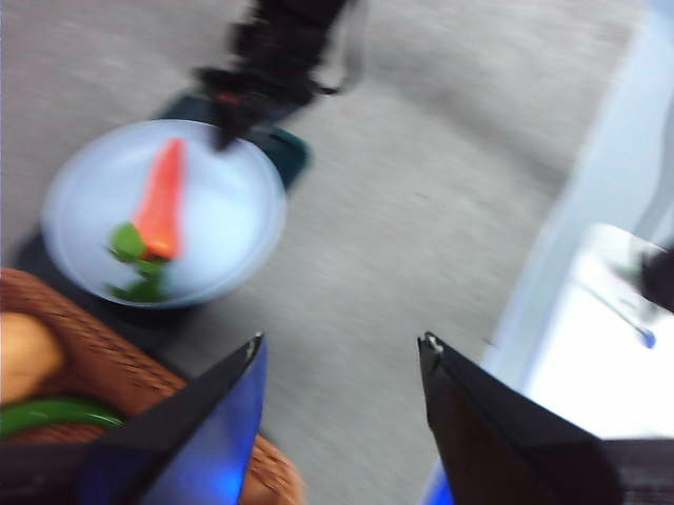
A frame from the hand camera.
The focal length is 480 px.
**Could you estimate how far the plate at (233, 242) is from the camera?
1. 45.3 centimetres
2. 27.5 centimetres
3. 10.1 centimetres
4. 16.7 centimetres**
1.

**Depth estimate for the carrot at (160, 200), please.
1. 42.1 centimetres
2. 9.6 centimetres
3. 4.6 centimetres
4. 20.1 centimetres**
1.

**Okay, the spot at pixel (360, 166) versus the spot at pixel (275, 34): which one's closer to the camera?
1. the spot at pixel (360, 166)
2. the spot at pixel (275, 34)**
2.

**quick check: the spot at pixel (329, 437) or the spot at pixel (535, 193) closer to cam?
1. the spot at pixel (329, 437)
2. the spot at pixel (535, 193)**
1.

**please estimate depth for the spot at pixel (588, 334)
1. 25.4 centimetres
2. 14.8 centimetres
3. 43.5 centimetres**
3.

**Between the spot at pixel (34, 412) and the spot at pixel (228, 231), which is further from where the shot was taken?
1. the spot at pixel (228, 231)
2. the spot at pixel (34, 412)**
1.

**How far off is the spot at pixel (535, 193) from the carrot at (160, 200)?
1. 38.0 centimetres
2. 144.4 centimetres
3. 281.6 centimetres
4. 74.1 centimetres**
1.

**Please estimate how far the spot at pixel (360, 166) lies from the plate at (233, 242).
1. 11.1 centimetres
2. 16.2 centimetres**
2.

